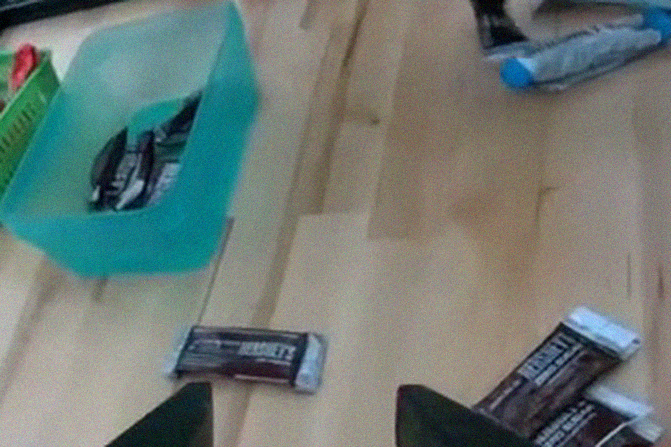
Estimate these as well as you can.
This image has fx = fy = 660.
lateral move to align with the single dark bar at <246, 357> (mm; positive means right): -11
